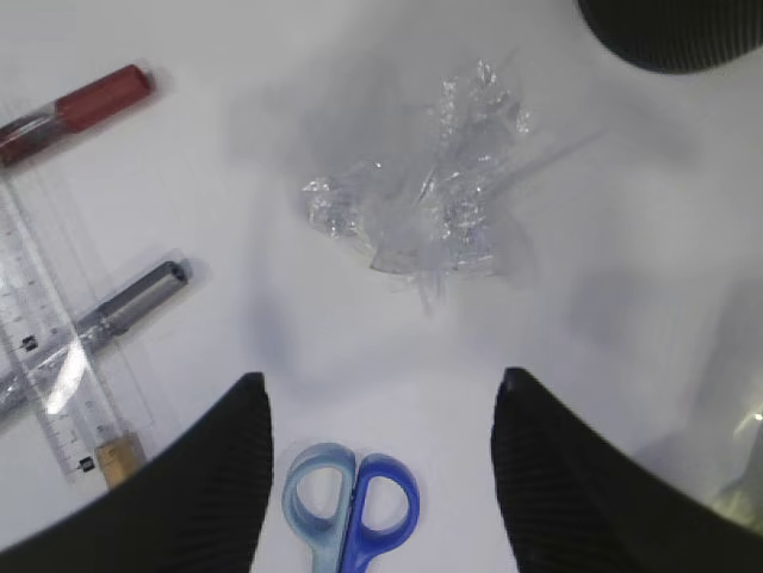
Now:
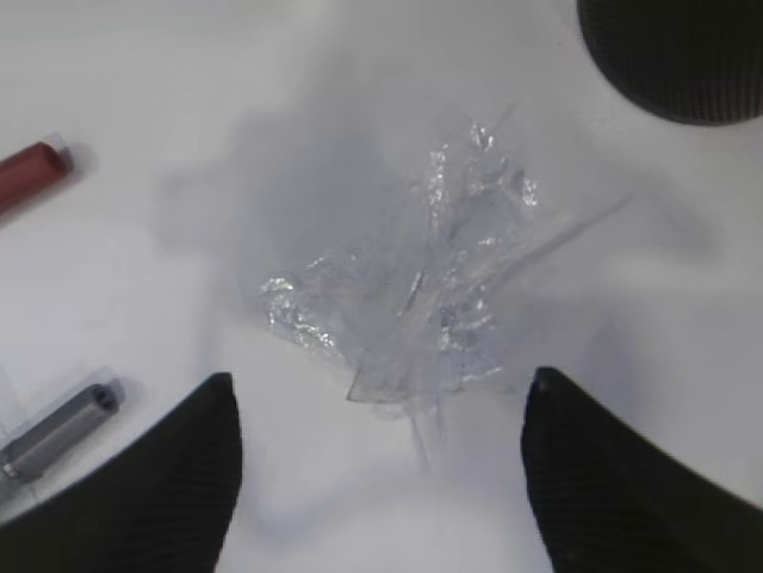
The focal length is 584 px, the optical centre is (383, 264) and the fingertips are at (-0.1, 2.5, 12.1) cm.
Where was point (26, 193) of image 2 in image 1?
[119, 107]
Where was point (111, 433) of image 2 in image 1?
[179, 303]
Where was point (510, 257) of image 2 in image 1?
[504, 171]
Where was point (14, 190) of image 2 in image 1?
[110, 103]
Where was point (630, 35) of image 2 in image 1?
out of view
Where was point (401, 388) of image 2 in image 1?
[412, 260]
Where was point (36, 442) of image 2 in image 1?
[125, 301]
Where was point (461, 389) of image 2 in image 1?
[458, 270]
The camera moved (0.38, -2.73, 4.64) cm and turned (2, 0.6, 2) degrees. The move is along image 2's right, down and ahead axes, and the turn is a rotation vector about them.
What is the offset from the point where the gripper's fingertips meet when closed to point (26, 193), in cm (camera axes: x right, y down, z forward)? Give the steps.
Match in image 1: (119, 107)
Lens distortion: small
Without the rotation = (119, 107) rotated by (-2, -0.6, -2) degrees = (109, 137)
Parallax in x = 109 − 26 = 83 px
Pixels from centre = 109 − 383 = -274 px
Depth = (focal length × move right − pixels from centre × move ahead) / parallax = (584 × 0.38 − (-274) × 4.64) / 83 = (221.92 − (-1271.36)) / 83 = 1493.28 / 83 = 18.0 cm
Right of the camera = (x − centre x) × depth / focal length = (26 − 383) × 18.0 / 584 = -11.0 cm
Down from the camera = (y − centre y) × depth / focal length = (193 − 264) × 18.0 / 584 = -2.2 cm
From the fingertips = (right, down, depth) − fingertips = (-11.0, -2.2, 18.0) − (-0.1, 2.5, 12.1) = (-10.9, -4.7, 5.9) cm
Would the fingertips close on that exact spot? no
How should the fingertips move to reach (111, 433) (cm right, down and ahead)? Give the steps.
Match in image 1: (179, 303)
Lens distortion: small
Without the rotation = (179, 303) rotated by (-2, -0.6, -2) degrees = (173, 331)
Parallax in y = 331 − 433 = -102 px
Pixels from centre = 331 − 264 = 67 px
Depth = (focal length × move down − pixels from centre × move ahead) / parallax = (584 × (-2.73) − 67 × 4.64) / (-102) = (-1594.32 − 310.88) / (-102) = -1905.2 / (-102) = 18.7 cm
Right of the camera = (x − centre x) × depth / focal length = (111 − 383) × 18.7 / 584 = -8.7 cm
Down from the camera = (y − centre y) × depth / focal length = (433 − 264) × 18.7 / 584 = 5.4 cm
From the fingertips = (right, down, depth) − fingertips = (-8.7, 5.4, 18.7) − (-0.1, 2.5, 12.1) = (-8.6, 2.9, 6.6) cm
Would the fingertips close on that exact spot? no
